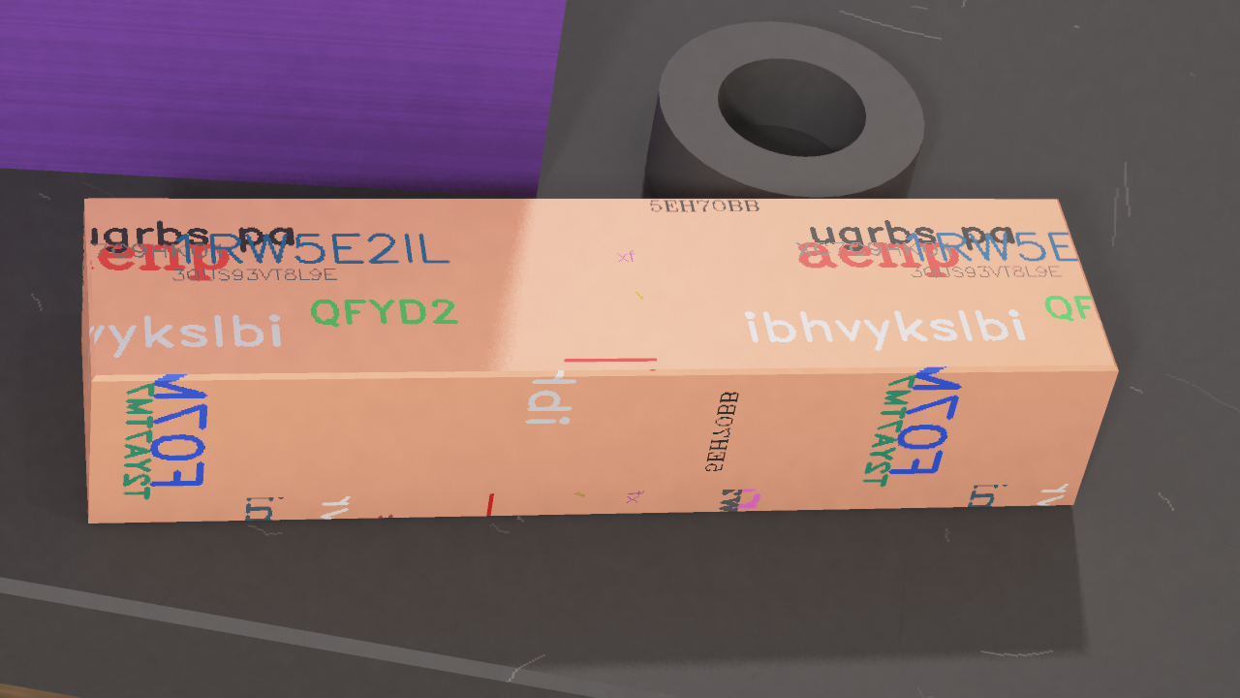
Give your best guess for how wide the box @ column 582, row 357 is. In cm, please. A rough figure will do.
about 6 cm
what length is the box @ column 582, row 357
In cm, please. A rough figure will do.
about 19 cm
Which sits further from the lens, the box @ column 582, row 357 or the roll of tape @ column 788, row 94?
the roll of tape
